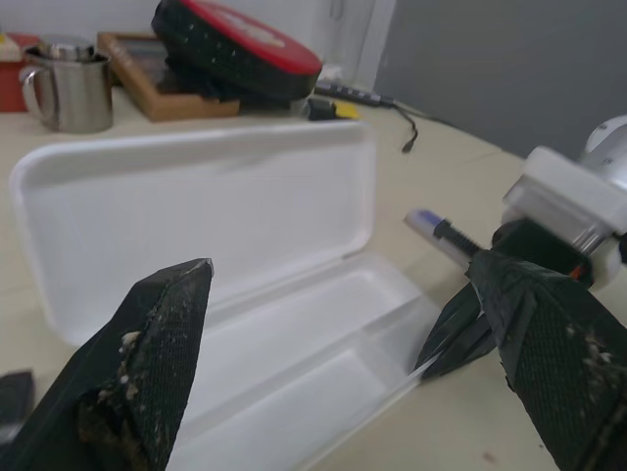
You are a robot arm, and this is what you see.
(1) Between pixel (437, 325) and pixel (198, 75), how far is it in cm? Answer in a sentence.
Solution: The direct distance between pixel (198, 75) and pixel (437, 325) works out to 42.4cm.
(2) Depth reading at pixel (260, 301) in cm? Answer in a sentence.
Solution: Pixel (260, 301) appears at a camera distance of 23.4cm.
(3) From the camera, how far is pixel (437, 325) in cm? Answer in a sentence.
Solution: In this image, the depth of pixel (437, 325) is roughly 22.2cm.
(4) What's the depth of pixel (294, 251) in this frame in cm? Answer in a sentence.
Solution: The distance from the camera to pixel (294, 251) comes out to 27.5cm.
